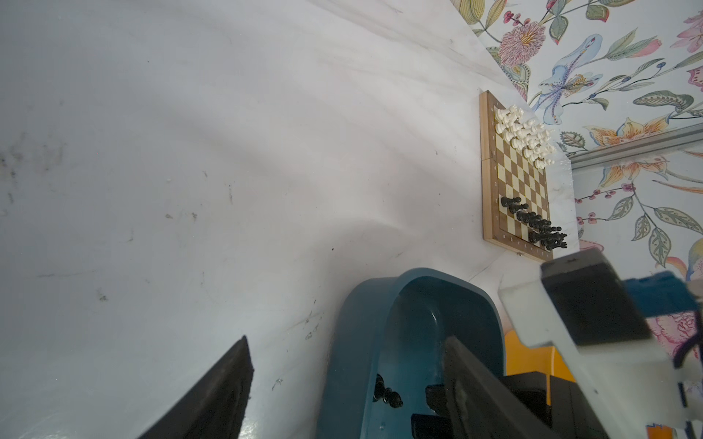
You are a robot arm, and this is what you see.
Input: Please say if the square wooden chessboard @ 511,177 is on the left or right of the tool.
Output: right
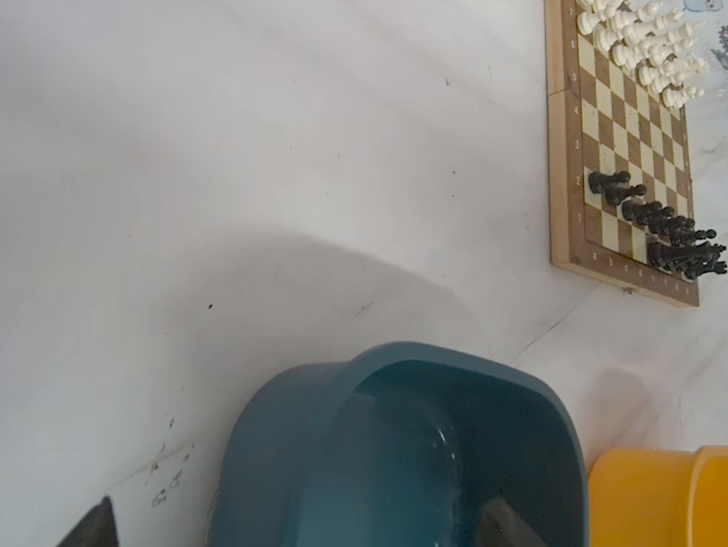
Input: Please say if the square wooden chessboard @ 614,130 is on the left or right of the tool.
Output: right
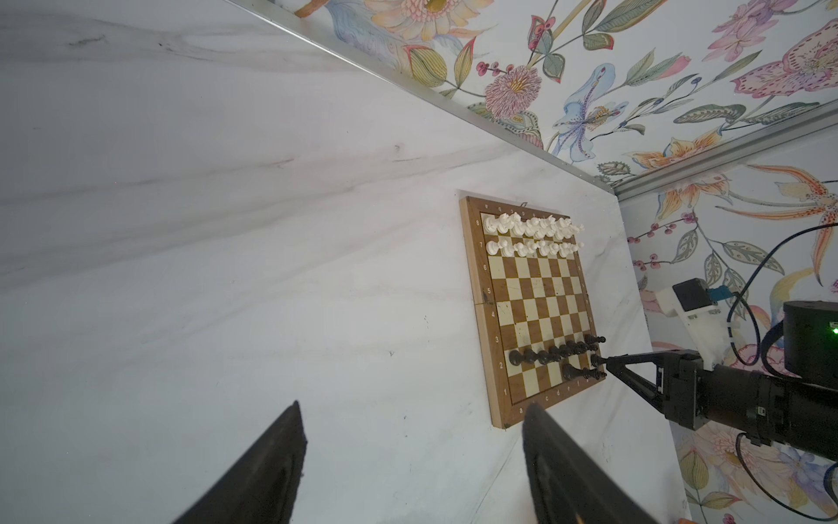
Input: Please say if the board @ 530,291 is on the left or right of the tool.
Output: right
